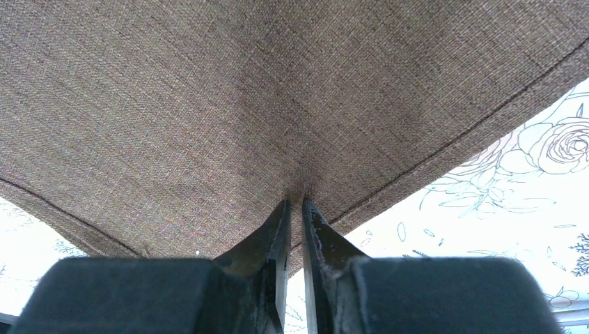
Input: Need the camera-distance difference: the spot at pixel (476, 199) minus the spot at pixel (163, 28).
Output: 2.3cm behind.
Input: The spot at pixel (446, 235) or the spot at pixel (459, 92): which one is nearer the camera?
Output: The spot at pixel (459, 92), it seems.
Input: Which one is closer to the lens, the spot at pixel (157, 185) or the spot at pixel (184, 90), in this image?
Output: The closer one is the spot at pixel (184, 90).
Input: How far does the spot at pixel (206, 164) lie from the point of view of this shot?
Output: About 14.4cm.
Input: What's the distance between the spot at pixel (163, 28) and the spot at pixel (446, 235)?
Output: Estimated: 15.9cm.
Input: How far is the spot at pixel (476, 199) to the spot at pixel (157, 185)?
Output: Close to 15.6cm.
